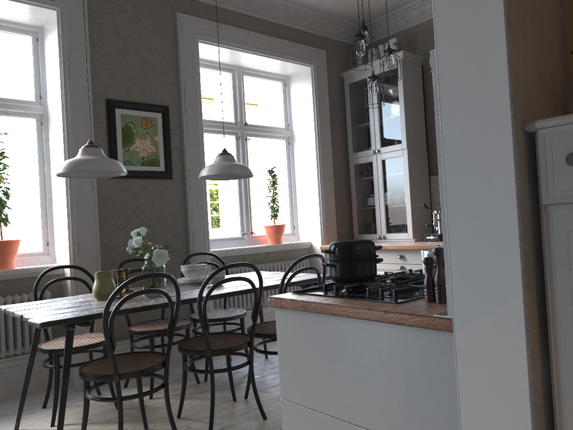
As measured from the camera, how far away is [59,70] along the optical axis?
11.9ft

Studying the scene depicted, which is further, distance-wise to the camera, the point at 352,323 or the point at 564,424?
the point at 352,323

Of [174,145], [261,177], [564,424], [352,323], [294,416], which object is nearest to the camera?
[564,424]

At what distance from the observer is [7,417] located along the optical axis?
3100 millimetres

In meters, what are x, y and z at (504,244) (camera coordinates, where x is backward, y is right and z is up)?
(-1.06, 0.42, -0.06)

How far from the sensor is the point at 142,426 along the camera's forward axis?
283 cm

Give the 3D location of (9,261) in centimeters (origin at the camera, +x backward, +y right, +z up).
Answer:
(-351, -212, -33)

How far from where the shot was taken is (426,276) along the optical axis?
1.45 m

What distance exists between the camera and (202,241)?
14.1 ft

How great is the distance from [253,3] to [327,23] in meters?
0.97

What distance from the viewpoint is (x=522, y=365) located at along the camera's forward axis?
1037 mm

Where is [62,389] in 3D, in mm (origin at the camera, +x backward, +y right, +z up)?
(-2389, -1183, -840)

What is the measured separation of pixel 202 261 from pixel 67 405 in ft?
4.87

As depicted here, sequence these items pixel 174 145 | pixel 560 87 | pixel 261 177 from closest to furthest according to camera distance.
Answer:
pixel 560 87
pixel 174 145
pixel 261 177

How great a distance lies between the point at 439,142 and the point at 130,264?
3.23 meters

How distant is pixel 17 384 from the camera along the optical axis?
3517 millimetres

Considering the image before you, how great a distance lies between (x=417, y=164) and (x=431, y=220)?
596 millimetres

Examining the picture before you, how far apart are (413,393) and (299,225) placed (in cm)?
424

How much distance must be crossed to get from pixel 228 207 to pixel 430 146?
15.9ft

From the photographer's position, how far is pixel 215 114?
29.8 feet

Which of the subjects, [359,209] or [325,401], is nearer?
[325,401]

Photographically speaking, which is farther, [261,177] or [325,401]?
[261,177]

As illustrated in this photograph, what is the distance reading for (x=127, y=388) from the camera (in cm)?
354
